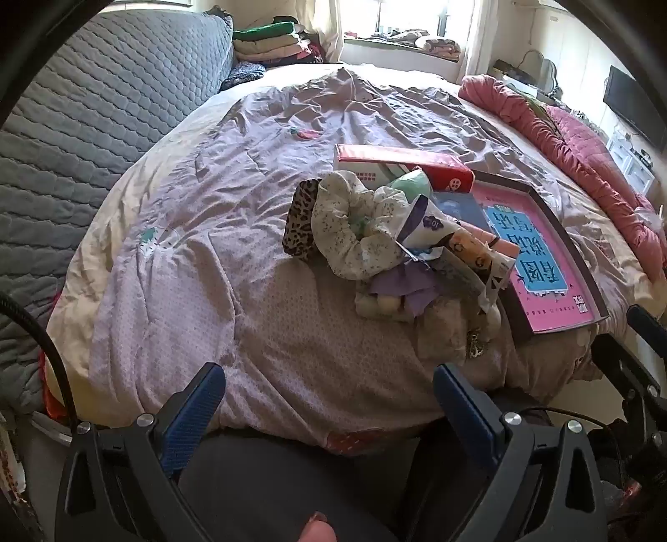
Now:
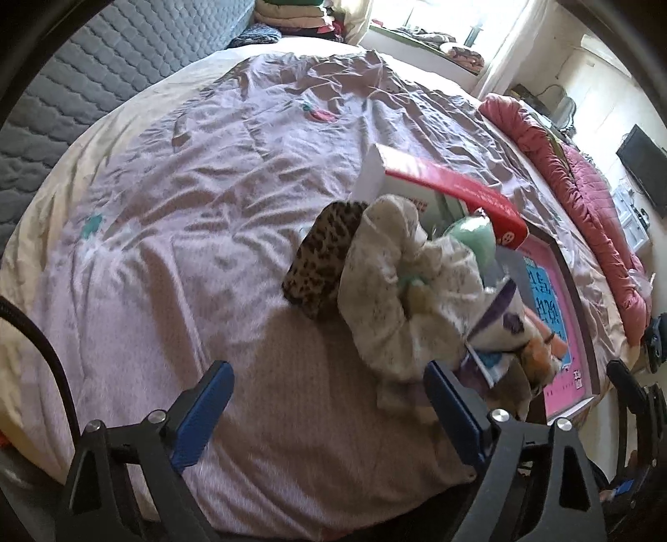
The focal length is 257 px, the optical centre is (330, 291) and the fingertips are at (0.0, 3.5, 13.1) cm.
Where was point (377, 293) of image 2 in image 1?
[334, 227]
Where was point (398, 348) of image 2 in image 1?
[354, 258]
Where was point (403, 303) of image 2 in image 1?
[360, 235]
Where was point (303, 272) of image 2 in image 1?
[292, 230]
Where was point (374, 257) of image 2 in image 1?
[328, 207]
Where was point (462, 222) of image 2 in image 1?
[400, 177]
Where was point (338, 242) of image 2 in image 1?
[308, 206]
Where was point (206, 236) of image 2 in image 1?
[232, 228]
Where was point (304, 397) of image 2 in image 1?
[300, 307]
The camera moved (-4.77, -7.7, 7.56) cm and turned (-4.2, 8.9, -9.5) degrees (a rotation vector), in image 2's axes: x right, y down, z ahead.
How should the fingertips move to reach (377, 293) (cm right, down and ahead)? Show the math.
Same point in image 1: (334, 227)
Lens distortion: small
With the camera's turn undone = (334, 227) rotated by (4.2, -8.9, 9.5) degrees = (306, 204)
Disparity in y = 204 - 293 = -89 px
Pixels from centre = 204 - 291 = -87 px
Depth = (focal length * move down - pixels from centre * move ahead) / disparity = (257 * (-7.7) - (-87) * 7.56) / (-89) = (-1978.9 - (-657.72)) / (-89) = -1321.18 / (-89) = 14.8 cm
Right of the camera = (x - centre x) * depth / focal length = (377 - 330) * 14.8 / 257 = 2.7 cm
Down from the camera = (y - centre y) * depth / focal length = (293 - 291) * 14.8 / 257 = 0.1 cm
From the fingertips = (right, down, depth) - fingertips = (2.7, 0.1, 14.8) - (0.0, 3.5, 13.1) = (2.7, -3.4, 1.7) cm
Would closing now pinch that exact spot? no
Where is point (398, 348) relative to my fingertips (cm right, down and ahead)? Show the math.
Same point in image 1: (354, 258)
Lens distortion: small
With the camera's turn undone = (354, 258) rotated by (4.2, -8.9, 9.5) degrees = (321, 240)
Disparity in y = 240 - 348 = -108 px
Pixels from centre = 240 - 291 = -51 px
Depth = (focal length * move down - pixels from centre * move ahead) / disparity = (257 * (-7.7) - (-51) * 7.56) / (-108) = (-1978.9 - (-385.56)) / (-108) = -1593.34 / (-108) = 14.8 cm
Right of the camera: about 4.0 cm
Down from the camera: about 3.4 cm
From the fingertips = (right, down, depth) - fingertips = (4.0, 3.4, 14.8) - (0.0, 3.5, 13.1) = (4.0, -0.1, 1.7) cm
Would closing now pinch that exact spot? no
